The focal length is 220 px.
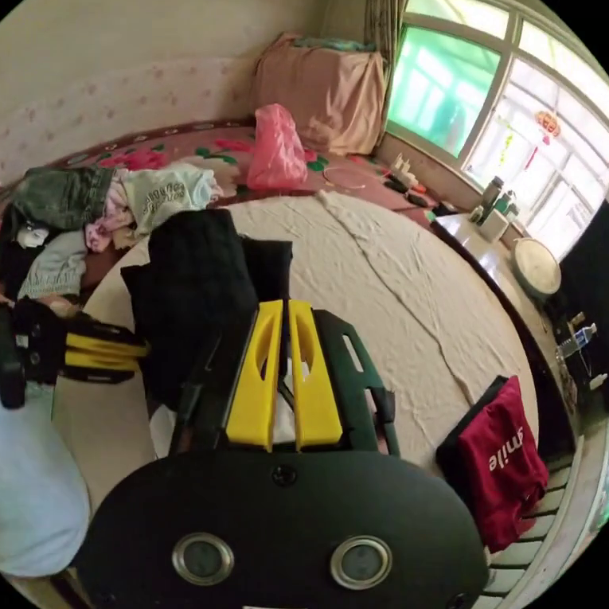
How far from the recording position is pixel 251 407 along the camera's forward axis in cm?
6.5

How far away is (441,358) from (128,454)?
0.65 m

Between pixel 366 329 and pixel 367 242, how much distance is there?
29.9 centimetres

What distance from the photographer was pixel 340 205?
2.391ft

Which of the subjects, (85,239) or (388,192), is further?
(388,192)

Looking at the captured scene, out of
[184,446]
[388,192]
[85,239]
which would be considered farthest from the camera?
[388,192]

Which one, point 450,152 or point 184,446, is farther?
point 450,152

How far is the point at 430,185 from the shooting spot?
129.2 centimetres

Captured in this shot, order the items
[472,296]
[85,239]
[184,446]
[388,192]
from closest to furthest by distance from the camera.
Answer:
[184,446]
[85,239]
[472,296]
[388,192]

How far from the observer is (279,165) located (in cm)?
77.9

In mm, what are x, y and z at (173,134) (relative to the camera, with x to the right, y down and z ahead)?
(-961, -1318, 1215)

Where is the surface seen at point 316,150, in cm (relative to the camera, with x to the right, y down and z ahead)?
(10.6, -106.7, 133.6)

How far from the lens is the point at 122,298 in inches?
14.30

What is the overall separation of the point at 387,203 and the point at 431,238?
34.1 centimetres

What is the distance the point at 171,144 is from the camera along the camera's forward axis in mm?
1080

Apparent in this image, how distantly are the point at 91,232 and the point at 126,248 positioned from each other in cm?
16.4

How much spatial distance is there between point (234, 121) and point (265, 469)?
2.35 metres

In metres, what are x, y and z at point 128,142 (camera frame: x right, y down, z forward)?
(-1.286, -1.237, 1.066)

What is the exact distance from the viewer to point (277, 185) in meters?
0.82

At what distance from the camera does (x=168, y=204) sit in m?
0.52

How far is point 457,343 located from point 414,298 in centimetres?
16.8

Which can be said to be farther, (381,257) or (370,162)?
(370,162)

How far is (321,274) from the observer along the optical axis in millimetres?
524
